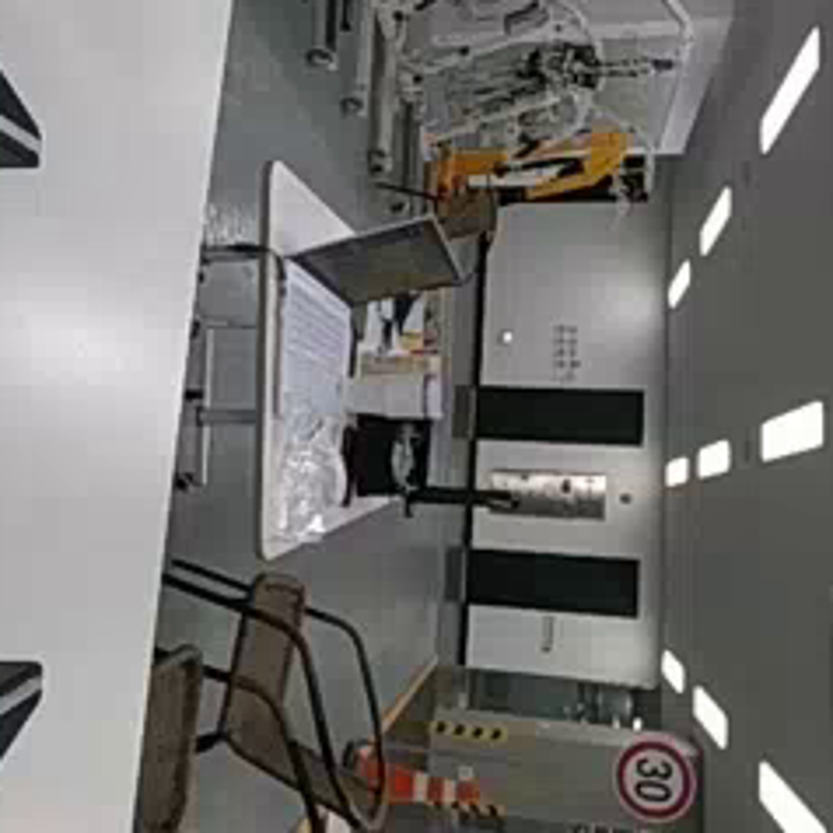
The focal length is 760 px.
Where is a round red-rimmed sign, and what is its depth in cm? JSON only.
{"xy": [656, 785], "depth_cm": 435.8}
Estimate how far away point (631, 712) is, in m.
10.063
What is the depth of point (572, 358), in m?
10.768
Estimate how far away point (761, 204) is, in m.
6.182
